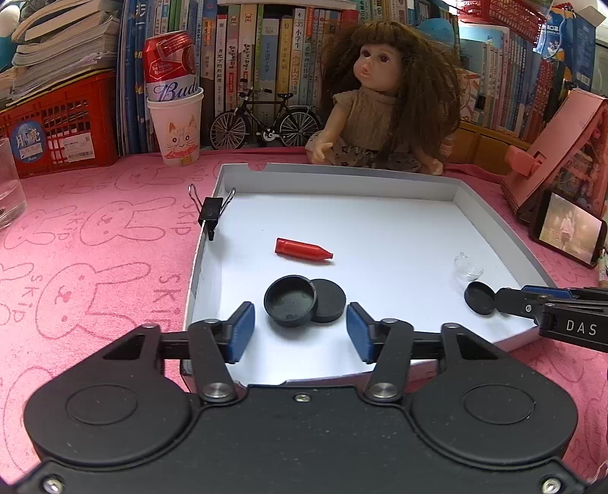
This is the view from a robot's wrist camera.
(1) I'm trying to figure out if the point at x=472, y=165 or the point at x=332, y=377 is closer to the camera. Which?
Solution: The point at x=332, y=377
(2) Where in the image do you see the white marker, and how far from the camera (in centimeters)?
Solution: White marker not found
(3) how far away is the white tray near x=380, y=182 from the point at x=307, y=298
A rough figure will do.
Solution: 19 cm
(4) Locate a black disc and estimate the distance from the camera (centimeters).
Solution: x=330, y=300, 19 cm
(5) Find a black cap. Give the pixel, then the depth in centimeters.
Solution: x=290, y=306, 18 cm
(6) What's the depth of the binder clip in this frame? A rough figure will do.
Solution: 21 cm
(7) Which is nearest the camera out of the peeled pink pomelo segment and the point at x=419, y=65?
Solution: No peeled pink pomelo segment visible
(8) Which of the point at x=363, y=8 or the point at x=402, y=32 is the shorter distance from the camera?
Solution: The point at x=402, y=32
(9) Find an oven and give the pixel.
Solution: Can't see any oven
